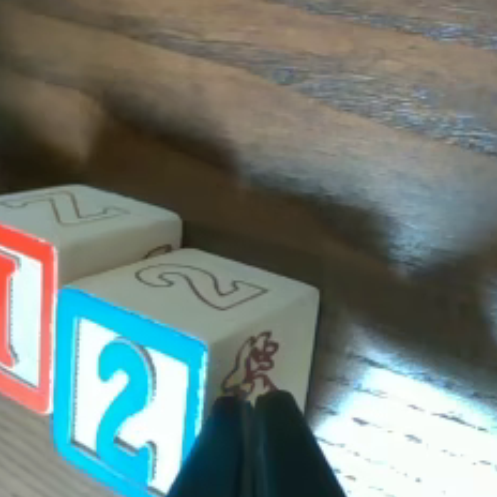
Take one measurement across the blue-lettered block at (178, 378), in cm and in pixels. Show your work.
Physical size ~ 3.9 cm
Endpoints: (57, 376), (307, 382)
Apparent size = sqrt((307 - 57)**2 + (382 - 376)**2) = 250 px
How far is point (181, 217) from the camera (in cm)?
12.9
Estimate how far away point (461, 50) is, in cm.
9.6
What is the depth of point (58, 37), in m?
0.142
